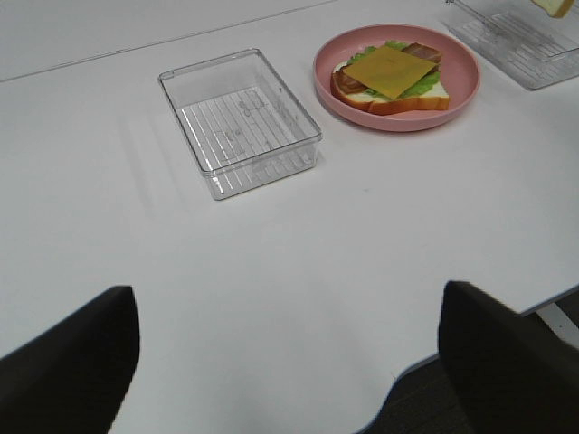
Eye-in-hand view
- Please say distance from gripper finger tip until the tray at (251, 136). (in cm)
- Roughly 43.2 cm.
